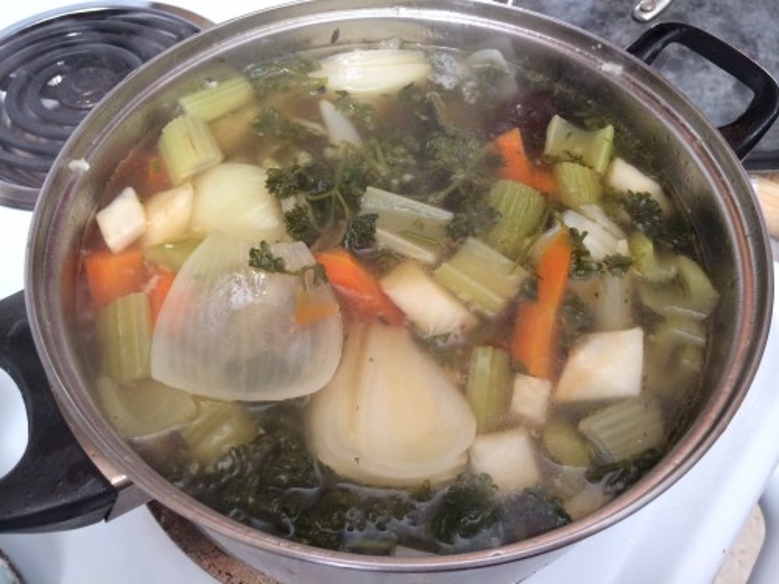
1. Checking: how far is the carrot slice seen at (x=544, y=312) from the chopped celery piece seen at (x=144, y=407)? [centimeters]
16.2 centimeters
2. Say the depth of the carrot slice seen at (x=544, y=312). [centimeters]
46.8 centimeters
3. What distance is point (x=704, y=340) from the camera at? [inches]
18.3 inches
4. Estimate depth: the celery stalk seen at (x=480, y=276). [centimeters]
47.4 centimeters
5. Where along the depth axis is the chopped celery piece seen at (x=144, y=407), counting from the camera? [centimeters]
44.0 centimeters
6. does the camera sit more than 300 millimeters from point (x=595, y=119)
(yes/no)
yes
